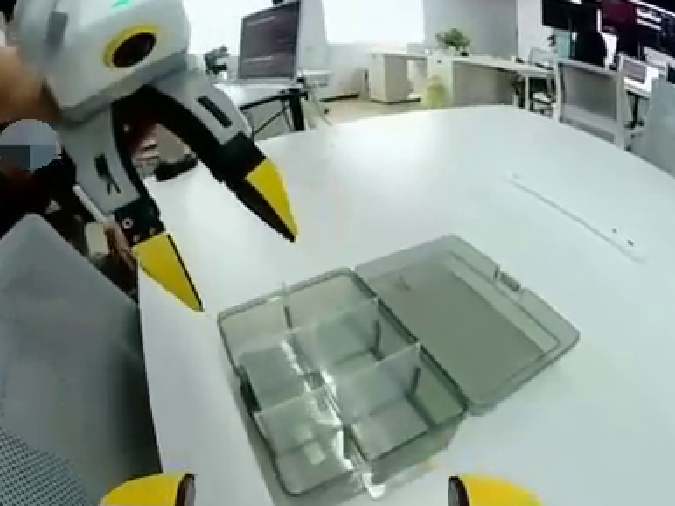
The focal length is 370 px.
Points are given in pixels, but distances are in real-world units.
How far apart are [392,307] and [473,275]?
9.1 cm

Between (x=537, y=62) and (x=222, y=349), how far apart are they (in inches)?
185.72

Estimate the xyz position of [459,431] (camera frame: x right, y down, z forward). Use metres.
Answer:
(0.087, 0.119, 0.224)

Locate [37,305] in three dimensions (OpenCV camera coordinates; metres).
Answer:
(-0.258, 0.034, 0.240)

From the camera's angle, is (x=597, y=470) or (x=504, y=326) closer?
(x=597, y=470)

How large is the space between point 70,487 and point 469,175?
652 millimetres

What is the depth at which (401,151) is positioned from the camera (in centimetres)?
70.2

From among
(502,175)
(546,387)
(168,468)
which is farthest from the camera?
(502,175)

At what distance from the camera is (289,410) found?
20.0 centimetres

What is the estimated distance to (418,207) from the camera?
0.498 m

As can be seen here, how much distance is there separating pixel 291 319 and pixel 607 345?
0.296 m

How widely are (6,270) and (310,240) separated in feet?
1.094

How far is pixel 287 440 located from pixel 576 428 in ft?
0.698

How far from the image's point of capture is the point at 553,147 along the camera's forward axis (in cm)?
75.2

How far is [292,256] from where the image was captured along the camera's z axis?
419 mm

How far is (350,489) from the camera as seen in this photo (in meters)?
0.182

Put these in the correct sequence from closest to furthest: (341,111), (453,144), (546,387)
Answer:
(546,387) < (453,144) < (341,111)

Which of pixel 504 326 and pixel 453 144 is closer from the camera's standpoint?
pixel 504 326

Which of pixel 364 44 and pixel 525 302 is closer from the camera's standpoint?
pixel 525 302

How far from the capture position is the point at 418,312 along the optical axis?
0.298m

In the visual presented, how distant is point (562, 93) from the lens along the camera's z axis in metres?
1.791

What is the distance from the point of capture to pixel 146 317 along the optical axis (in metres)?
0.349

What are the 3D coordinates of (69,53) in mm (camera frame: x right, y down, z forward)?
(-108, -92, 109)
